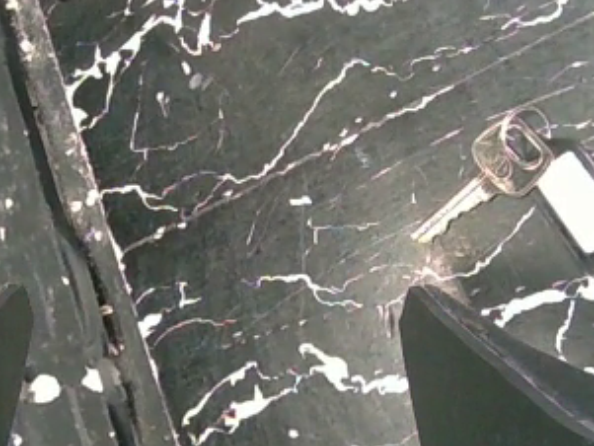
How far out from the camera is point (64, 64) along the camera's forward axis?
0.35m

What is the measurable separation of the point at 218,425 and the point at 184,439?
0.059ft

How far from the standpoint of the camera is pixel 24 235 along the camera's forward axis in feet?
1.19

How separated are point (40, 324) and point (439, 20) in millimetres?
224

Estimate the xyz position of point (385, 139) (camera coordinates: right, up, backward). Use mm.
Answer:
(31, 30, -279)

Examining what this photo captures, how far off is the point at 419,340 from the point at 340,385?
0.15m

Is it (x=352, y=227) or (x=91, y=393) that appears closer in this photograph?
(x=352, y=227)

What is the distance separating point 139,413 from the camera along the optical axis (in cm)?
33.2

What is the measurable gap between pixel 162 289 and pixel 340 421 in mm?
91

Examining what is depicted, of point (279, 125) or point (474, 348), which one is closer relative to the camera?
point (474, 348)

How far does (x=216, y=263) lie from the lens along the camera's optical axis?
1.015 ft

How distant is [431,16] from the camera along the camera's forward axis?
0.27 metres

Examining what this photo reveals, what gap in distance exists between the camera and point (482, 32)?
26.4 centimetres

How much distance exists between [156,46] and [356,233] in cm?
12.1

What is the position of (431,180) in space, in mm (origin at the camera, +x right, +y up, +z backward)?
(45, 15, -271)

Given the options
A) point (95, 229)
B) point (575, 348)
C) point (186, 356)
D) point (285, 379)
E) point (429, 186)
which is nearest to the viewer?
point (575, 348)

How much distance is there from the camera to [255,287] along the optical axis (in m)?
0.30

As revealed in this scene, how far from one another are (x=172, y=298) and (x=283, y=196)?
0.216ft

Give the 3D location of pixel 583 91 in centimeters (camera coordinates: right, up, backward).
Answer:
(8.9, 4.1, -25.0)

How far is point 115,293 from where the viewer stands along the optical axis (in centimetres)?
33.5

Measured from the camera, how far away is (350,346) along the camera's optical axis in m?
0.28

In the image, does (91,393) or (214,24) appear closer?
(214,24)

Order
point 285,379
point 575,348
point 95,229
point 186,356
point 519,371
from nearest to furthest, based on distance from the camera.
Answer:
point 519,371 → point 575,348 → point 285,379 → point 186,356 → point 95,229
